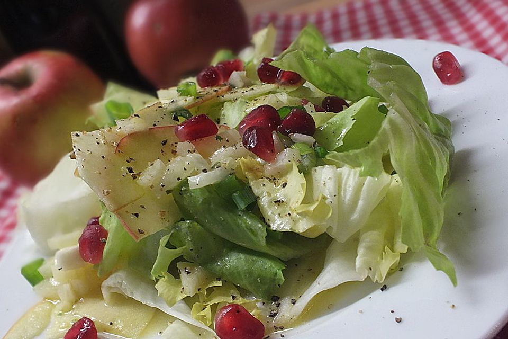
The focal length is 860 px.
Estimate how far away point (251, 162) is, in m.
0.21
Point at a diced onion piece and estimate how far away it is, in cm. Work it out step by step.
Location: (208, 178)
Edges: (189, 184), (231, 171)
Span in pixels = √((231 - 189)² + (184 - 171)²) = 44 px
Actual span ≈ 1.1 cm
Depth = focal length · actual span / span in pixels = 860 · 1.1 / 44 = 21.5 cm
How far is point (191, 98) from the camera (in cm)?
23.9
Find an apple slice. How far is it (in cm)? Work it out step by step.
Location: (105, 167)
Edges: (84, 132), (126, 204)
Span in pixels = √((126 - 84)² + (204 - 132)²) = 83 px
Actual span ≈ 2.0 cm
Depth = focal length · actual span / span in pixels = 860 · 2.0 / 83 = 20.7 cm
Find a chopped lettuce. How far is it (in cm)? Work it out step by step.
Location: (395, 133)
Edges: (310, 27), (454, 284)
Span in pixels = √((454 - 310)² + (284 - 27)²) = 295 px
Actual span ≈ 6.9 cm
Depth = focal length · actual span / span in pixels = 860 · 6.9 / 295 = 20.1 cm
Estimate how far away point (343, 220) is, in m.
0.20
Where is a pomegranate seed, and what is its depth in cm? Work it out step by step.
Location: (196, 128)
Edges: (174, 132), (216, 125)
Span in pixels = √((216 - 174)² + (132 - 125)²) = 43 px
Actual span ≈ 1.1 cm
Depth = focal length · actual span / span in pixels = 860 · 1.1 / 43 = 22.0 cm
